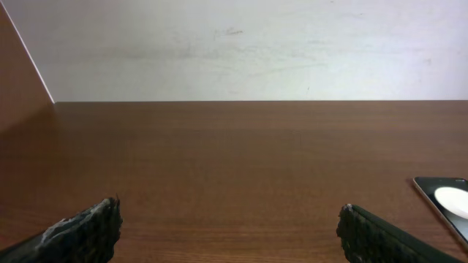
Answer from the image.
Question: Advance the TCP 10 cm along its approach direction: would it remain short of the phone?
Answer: Yes.

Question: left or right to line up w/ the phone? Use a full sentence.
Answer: Measured against the claw, the phone lies right.

